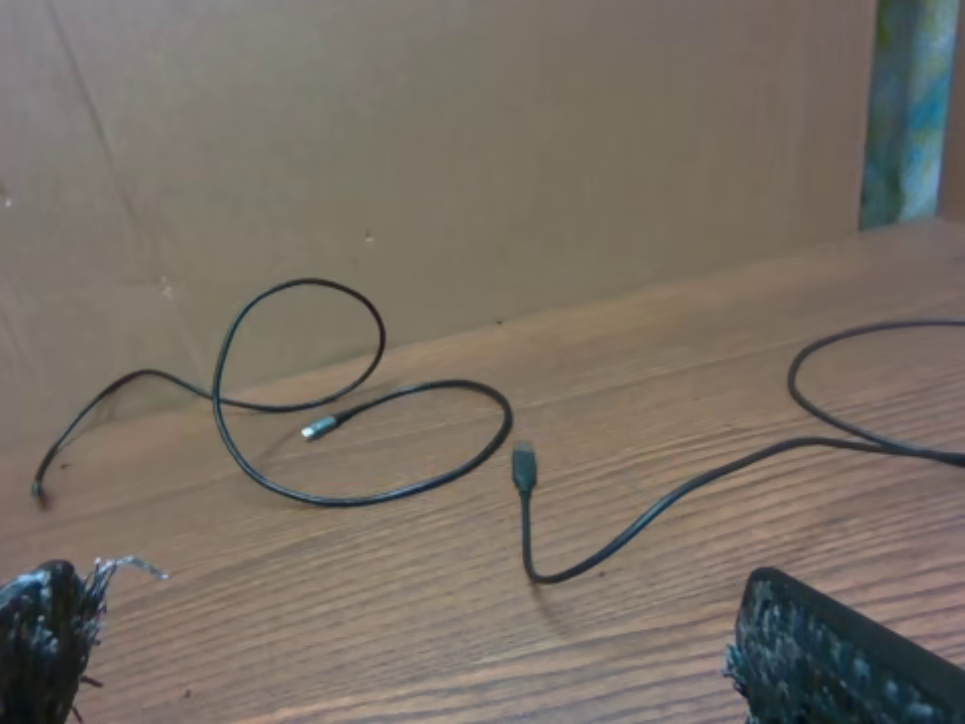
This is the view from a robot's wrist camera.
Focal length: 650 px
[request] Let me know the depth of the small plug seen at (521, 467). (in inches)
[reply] Around 16.4 in.
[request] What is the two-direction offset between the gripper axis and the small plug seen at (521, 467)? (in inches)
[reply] Right 2.4 in; down 6.5 in.
